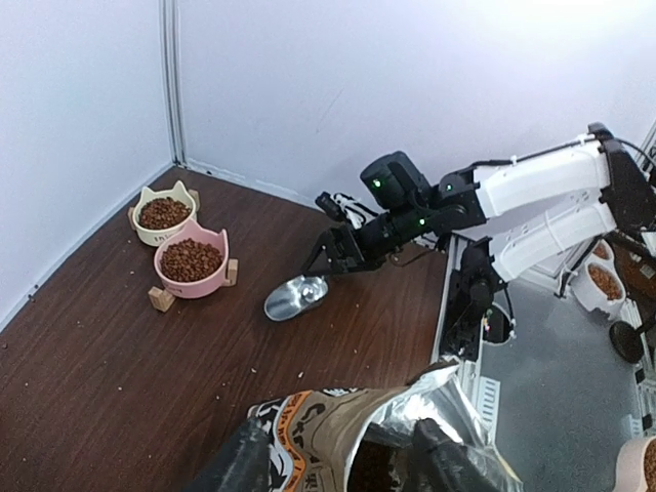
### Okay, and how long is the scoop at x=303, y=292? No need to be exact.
approx. 11 cm

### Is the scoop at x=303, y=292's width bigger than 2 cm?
yes

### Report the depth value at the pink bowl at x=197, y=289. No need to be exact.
approx. 51 cm

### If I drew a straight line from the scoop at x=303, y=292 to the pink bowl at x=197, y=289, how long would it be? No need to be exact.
approx. 17 cm

